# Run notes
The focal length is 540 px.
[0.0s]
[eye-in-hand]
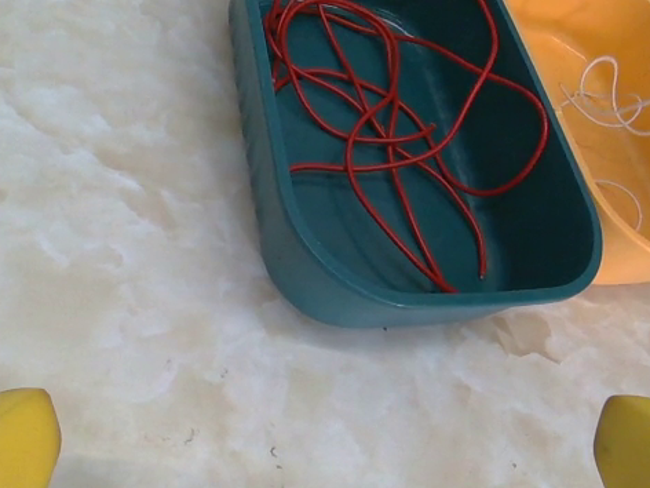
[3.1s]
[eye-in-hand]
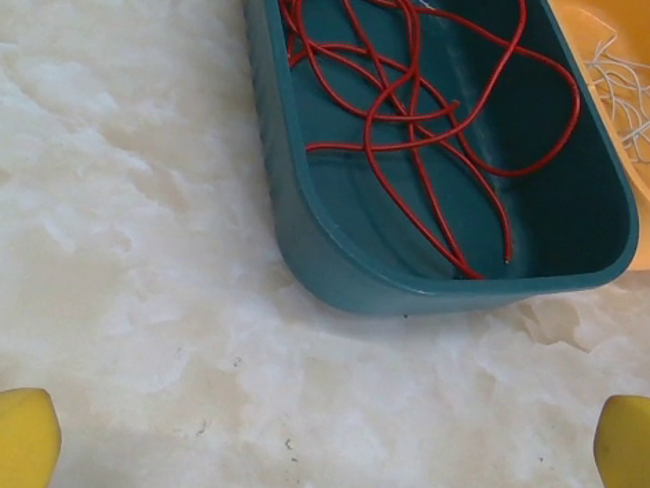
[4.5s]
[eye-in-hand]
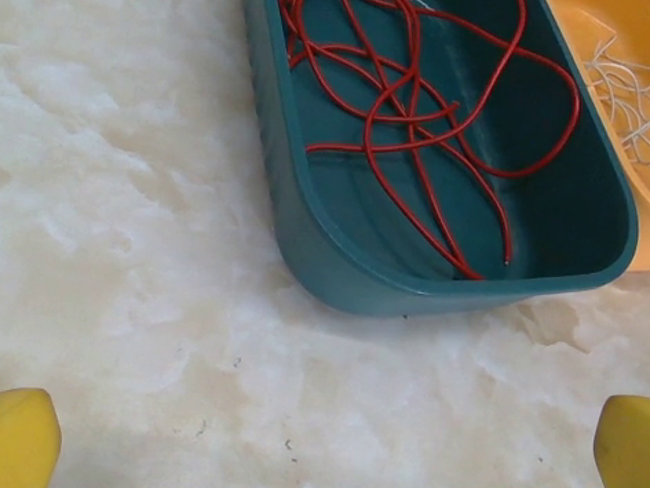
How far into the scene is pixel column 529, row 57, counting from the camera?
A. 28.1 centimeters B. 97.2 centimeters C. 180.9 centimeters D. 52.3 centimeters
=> A.
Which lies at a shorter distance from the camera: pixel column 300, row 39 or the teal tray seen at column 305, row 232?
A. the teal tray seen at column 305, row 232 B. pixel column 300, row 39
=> A.
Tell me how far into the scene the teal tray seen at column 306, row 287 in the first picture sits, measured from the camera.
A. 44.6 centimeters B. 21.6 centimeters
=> B.
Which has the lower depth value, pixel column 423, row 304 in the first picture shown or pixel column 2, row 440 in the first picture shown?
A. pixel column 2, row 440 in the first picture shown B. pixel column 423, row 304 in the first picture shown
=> A.
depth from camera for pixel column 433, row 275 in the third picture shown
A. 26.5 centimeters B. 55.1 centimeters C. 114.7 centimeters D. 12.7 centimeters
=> A.
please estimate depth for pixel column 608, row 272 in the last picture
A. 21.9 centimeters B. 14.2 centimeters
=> A.
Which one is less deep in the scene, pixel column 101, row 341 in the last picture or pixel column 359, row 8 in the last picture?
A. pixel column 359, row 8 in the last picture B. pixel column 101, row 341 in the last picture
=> B.
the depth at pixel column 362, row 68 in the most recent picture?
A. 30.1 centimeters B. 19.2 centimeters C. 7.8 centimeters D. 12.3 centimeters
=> A.
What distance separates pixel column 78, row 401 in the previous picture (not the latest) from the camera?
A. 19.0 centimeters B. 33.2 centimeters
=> A.
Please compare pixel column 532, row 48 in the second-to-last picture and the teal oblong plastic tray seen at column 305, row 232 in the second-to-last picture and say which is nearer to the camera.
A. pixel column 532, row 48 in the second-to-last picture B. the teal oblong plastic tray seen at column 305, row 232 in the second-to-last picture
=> B.
